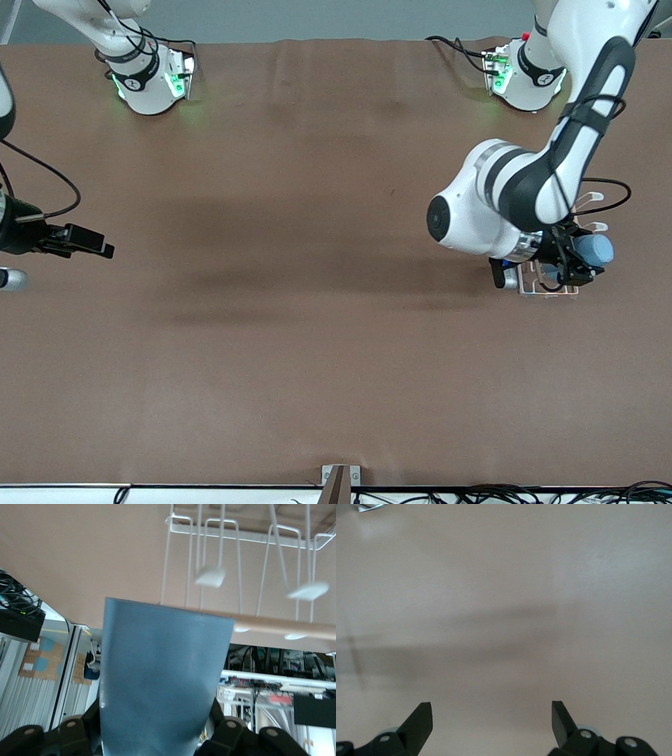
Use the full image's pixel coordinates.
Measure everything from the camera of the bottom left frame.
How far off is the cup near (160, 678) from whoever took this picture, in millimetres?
100mm
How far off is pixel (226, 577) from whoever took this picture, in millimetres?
421mm
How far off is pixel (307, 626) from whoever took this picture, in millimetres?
188mm
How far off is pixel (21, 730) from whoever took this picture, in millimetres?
100mm
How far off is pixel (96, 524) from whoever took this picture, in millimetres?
320mm
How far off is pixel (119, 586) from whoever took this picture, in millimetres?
504mm
